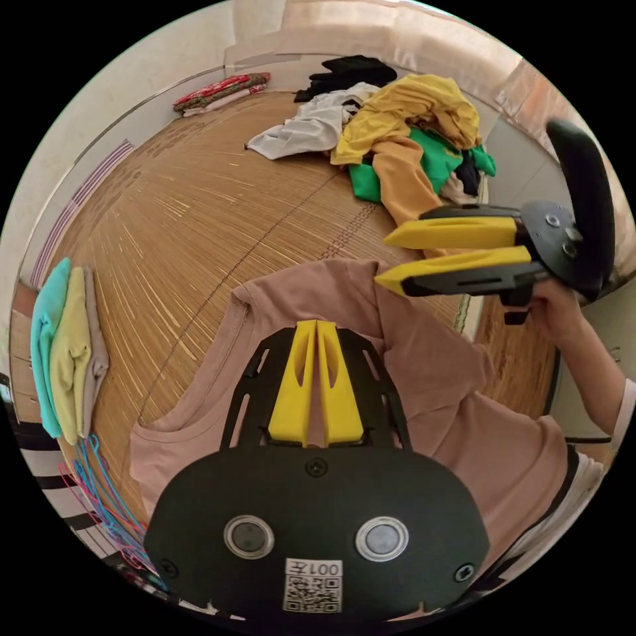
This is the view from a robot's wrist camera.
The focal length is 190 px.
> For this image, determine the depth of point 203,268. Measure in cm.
21.7 centimetres.
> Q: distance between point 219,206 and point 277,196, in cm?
10.4 centimetres.
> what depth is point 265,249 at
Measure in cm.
22.2 centimetres.
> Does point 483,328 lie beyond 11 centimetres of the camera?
Yep.
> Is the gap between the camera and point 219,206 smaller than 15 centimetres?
Nope.
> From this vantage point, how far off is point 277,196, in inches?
10.0 inches.
